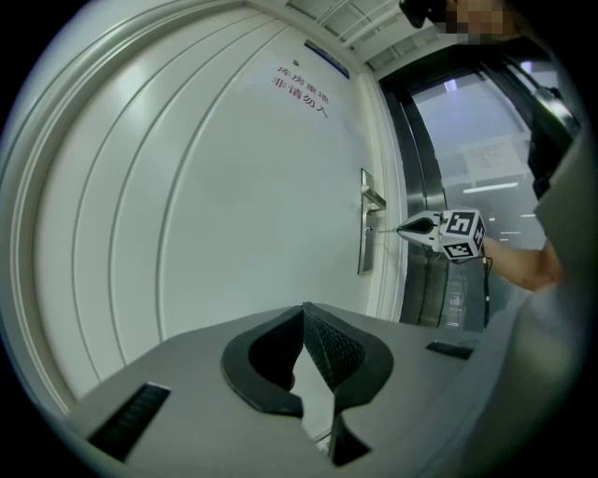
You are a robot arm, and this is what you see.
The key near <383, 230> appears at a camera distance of 42.8cm.
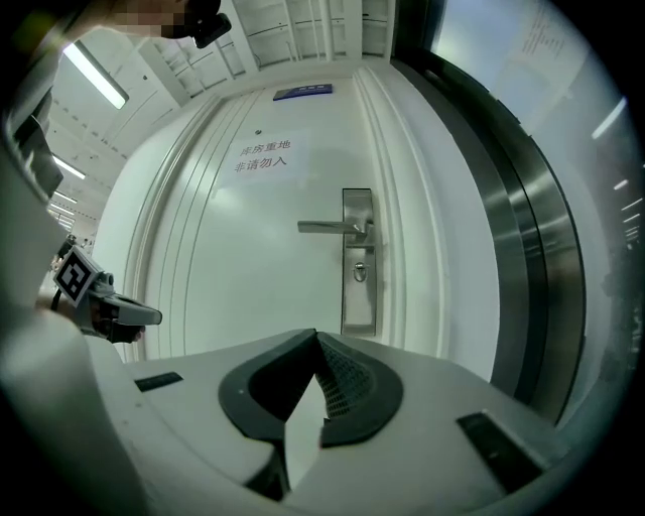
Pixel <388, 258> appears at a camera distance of 30.1cm.
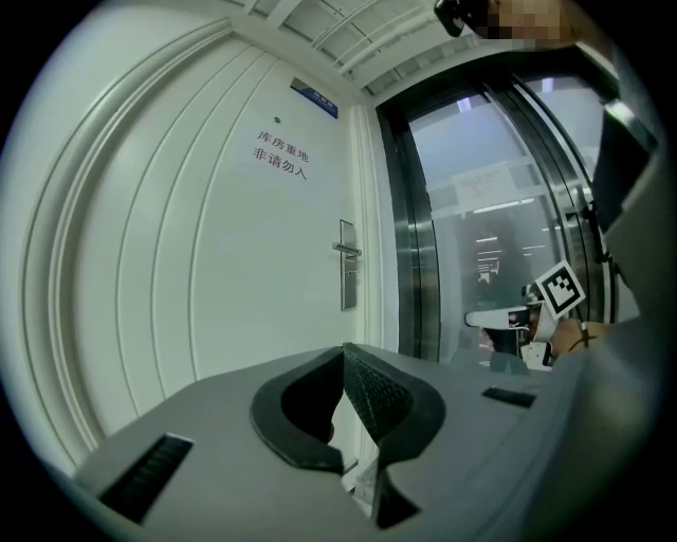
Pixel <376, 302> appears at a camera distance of 62.0cm.
